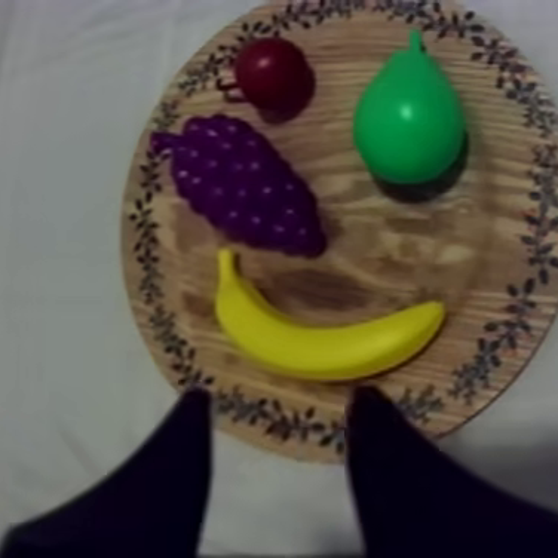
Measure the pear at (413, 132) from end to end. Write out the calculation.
Real size ≈ 6.9 cm
Edge pixels: (377, 72), (440, 177)
Apparent size = √((440 - 377)² + (177 - 72)²) = 122 px
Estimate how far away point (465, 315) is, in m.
0.328
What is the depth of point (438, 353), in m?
0.333
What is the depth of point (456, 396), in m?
0.323
